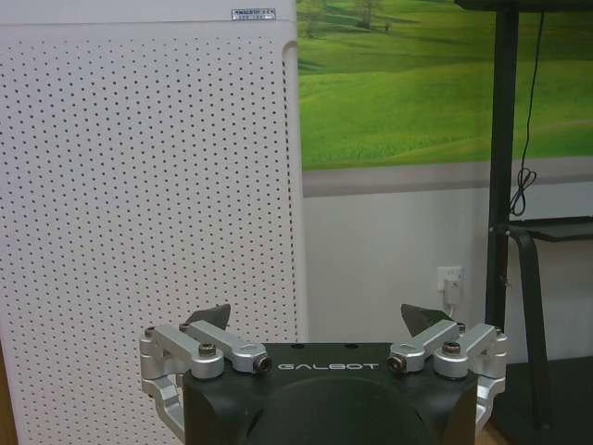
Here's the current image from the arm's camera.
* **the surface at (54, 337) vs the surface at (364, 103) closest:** the surface at (54, 337)
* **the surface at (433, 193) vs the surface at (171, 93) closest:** the surface at (171, 93)
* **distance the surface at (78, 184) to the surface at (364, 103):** 835 millimeters
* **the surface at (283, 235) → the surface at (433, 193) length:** 721 millimeters
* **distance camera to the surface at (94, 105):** 591 millimeters
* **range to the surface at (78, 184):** 609 millimeters
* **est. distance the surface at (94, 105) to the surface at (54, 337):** 414 millimeters
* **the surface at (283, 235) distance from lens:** 644 millimeters
